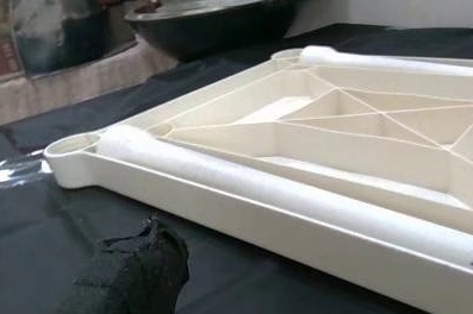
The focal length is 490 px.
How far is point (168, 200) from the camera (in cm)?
35.8
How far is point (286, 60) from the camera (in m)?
0.601
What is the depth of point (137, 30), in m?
0.861
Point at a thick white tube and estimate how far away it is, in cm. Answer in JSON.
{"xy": [125, 143], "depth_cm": 42.1}
